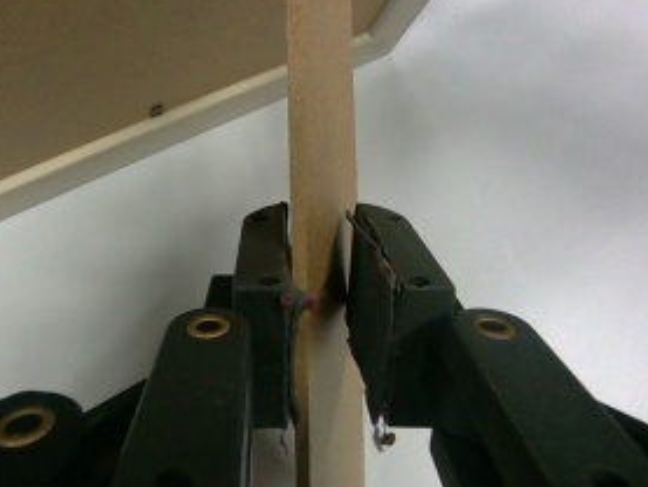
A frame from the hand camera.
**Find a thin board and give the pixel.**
(319,127)

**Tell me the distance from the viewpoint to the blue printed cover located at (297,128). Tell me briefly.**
This photo doesn't show any blue printed cover.

